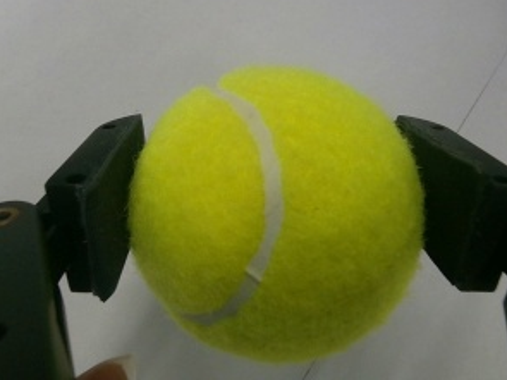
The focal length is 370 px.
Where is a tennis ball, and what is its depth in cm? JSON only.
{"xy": [275, 220], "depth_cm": 7.4}
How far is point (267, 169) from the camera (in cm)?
7.5
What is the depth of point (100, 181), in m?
0.08
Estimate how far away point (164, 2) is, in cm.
16.9
